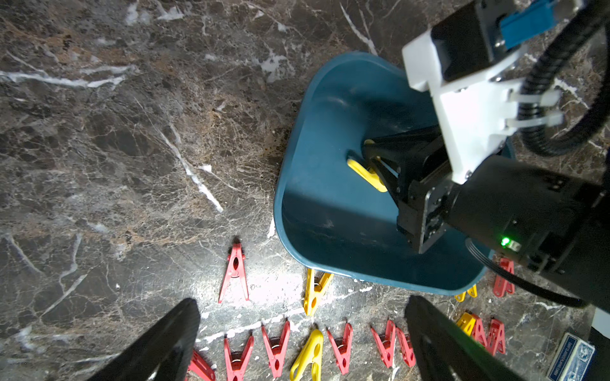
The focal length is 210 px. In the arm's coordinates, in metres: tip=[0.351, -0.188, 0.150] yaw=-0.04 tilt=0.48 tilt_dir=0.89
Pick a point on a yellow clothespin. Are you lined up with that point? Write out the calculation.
Yellow clothespin: at (364, 173)
Spot straight below the gripper: (261, 225)
Offset right in the image: about 0.110 m
Offset up in the image: about 0.049 m
Image right, in the arm's axes = (cos(yaw), sin(yaw)) = (cos(-0.04), sin(-0.04)) = (0.999, -0.040)
Image up, in the arm's axes = (-sin(yaw), cos(yaw)) = (0.040, 0.999)
Move = offset right * image right + offset up * image up = 0.110 * (0.999, -0.040) + 0.049 * (0.040, 0.999) = (0.112, 0.045) m
New position = tip + move = (0.351, -0.188) + (0.112, 0.045) = (0.463, -0.143) m
Distance to move = sqrt(0.112^2 + 0.045^2) = 0.121 m
Lined up (within 0.02 m)? 0.121 >= 0.02, so no
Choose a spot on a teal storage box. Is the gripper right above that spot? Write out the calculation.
Teal storage box: at (329, 231)
Spot straight below the gripper: (261, 225)
Offset right in the image: about 0.075 m
Offset up in the image: about -0.011 m
Image right, in the arm's axes = (cos(yaw), sin(yaw)) = (cos(-0.04), sin(-0.04)) = (0.999, -0.040)
Image up, in the arm's axes = (-sin(yaw), cos(yaw)) = (0.040, 0.999)
Move = offset right * image right + offset up * image up = 0.075 * (0.999, -0.040) + (-0.011) * (0.040, 0.999) = (0.074, -0.014) m
New position = tip + move = (0.351, -0.188) + (0.074, -0.014) = (0.425, -0.202) m
Distance to move = sqrt(0.074^2 + (-0.014)^2) = 0.075 m
Lined up (within 0.02 m)? 0.075 >= 0.02, so no
